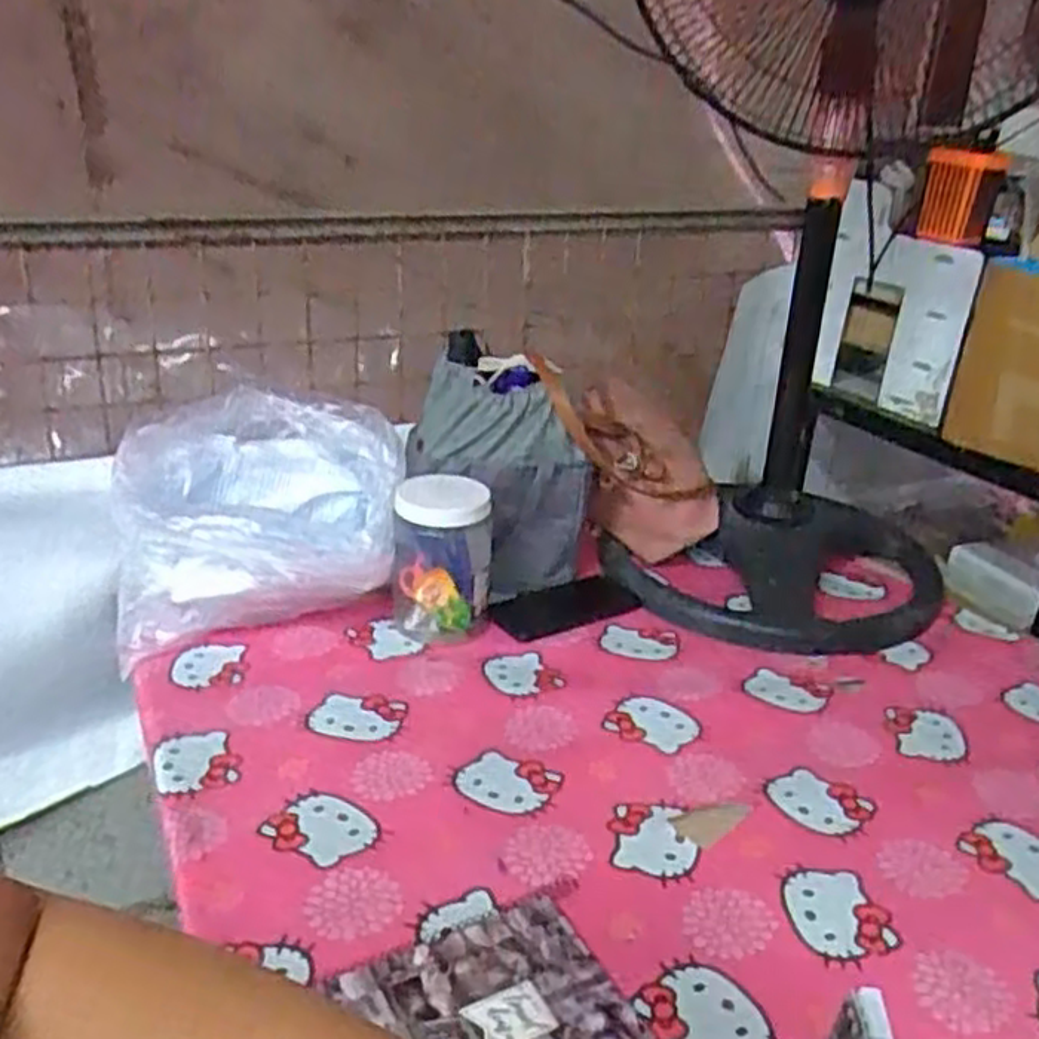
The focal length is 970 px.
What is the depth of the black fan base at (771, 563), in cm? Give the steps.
Edges: (603, 572), (941, 572)
True span ≈ 40.7 cm
Span in pixels = 941 − 603 = 338 px
Depth = focal length × true span / span in pixels = 970 × 40.7 / 338 = 116.8 cm
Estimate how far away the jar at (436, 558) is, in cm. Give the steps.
Edges: (443, 474), (440, 641)
True span ≈ 17.4 cm
Span in pixels = √((443 − 440)² + (641 − 474)²) = 167 px
Depth = focal length × true span / span in pixels = 970 × 17.4 / 167 = 101.1 cm
